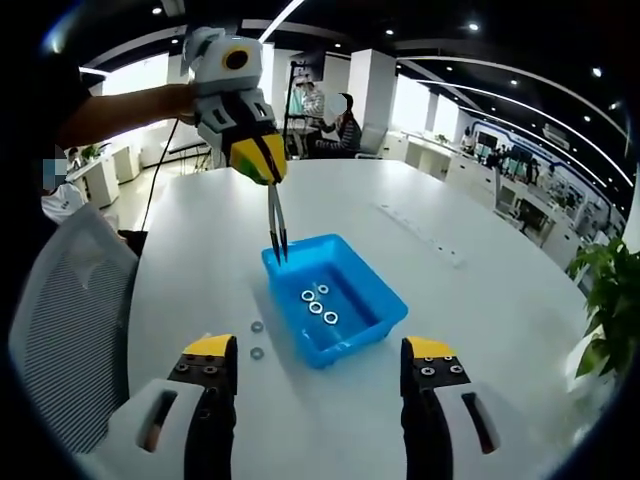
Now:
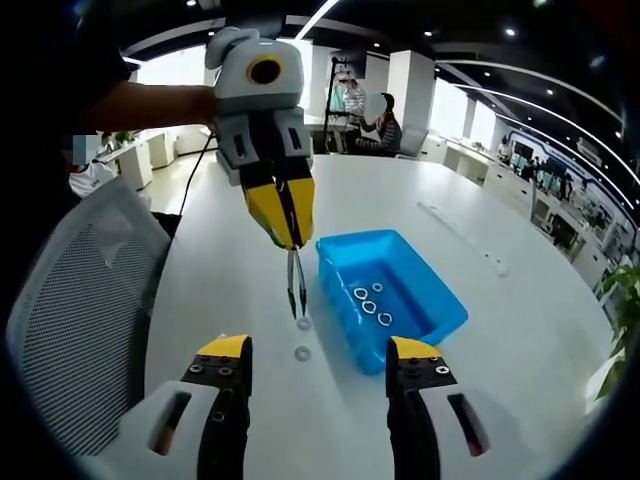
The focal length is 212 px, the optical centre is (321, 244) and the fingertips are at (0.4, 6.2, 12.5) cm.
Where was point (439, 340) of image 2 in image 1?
[386, 333]
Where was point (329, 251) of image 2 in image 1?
[275, 260]
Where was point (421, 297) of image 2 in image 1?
[366, 295]
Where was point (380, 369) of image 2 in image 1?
[327, 363]
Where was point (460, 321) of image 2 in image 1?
[402, 315]
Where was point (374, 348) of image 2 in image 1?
[321, 344]
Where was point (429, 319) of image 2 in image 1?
[374, 315]
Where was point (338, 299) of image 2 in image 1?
[286, 302]
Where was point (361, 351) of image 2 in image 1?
[309, 348]
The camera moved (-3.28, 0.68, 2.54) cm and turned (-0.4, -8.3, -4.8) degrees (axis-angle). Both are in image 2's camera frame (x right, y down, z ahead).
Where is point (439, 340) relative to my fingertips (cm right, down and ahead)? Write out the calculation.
In image 1: (386, 333)
Lens distortion: too large to triangulate
Depth by eye ≈ 15.8 cm
Right of the camera ≈ 10.8 cm
Down from the camera ≈ 8.8 cm
From the fingertips = (right, down, depth) − fingertips = (10.8, 8.8, 15.8) − (0.4, 6.2, 12.5) = (10.4, 2.6, 3.3) cm
Between the fingers? no
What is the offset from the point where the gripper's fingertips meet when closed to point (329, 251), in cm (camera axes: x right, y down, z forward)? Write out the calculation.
In image 1: (275, 260)
Lens distortion: small
Without the rotation = (275, 260) rotated by (0.4, 8.3, 4.8) degrees = (305, 256)
Disparity in x = 305 − 329 = -24 px
Pixels from centre = 305 − 321 = -16 px
Depth = (focal length × move right − pixels from centre × move ahead) / disparity = (212 × (-3.28) − (-16) × 2.54) / (-24) = (-695.36 − (-40.64)) / (-24) = -654.72 / (-24) = 27.3 cm
Right of the camera = (x − centre x) × depth / focal length = (329 − 321) × 27.3 / 212 = 1.0 cm
Down from the camera = (y − centre y) × depth / focal length = (251 − 244) × 27.3 / 212 = 0.9 cm
From the fingertips = (right, down, depth) − fingertips = (1.0, 0.9, 27.3) − (0.4, 6.2, 12.5) = (0.6, -5.3, 14.8) cm
Between the fingers? no
